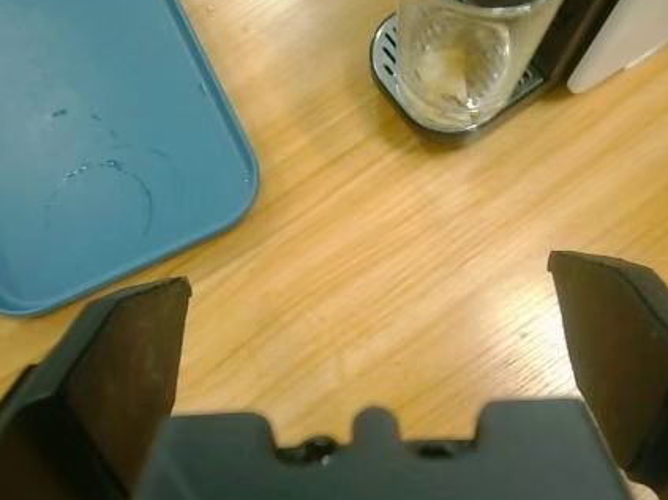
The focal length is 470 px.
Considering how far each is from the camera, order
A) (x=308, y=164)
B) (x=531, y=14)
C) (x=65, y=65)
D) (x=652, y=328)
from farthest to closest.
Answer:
(x=65, y=65), (x=308, y=164), (x=531, y=14), (x=652, y=328)

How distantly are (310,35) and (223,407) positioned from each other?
0.231m

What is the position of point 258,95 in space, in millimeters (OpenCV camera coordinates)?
(-45, -93, 303)

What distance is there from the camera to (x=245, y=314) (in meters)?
0.264

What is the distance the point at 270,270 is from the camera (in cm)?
27.1

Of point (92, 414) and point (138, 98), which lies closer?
point (92, 414)

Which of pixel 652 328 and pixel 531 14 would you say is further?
pixel 531 14

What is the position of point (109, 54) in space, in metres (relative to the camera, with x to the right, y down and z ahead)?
(-0.137, -0.118, 0.314)

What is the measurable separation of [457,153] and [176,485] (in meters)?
0.267

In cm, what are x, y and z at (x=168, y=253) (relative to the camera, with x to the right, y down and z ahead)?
(-9.1, 0.2, 26.6)

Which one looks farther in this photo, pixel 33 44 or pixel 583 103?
pixel 33 44

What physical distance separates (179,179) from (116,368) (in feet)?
0.710

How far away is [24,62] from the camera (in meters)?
0.316

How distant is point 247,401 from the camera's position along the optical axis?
0.821 ft

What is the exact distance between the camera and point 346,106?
0.298m

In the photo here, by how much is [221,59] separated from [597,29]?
212 millimetres

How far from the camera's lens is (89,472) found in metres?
0.079

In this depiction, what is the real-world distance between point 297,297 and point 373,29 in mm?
176

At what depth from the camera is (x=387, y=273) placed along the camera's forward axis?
0.875ft

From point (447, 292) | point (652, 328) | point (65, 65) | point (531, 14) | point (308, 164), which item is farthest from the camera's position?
point (65, 65)

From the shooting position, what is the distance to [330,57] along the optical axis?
1.011ft

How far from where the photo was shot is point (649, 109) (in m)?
0.287
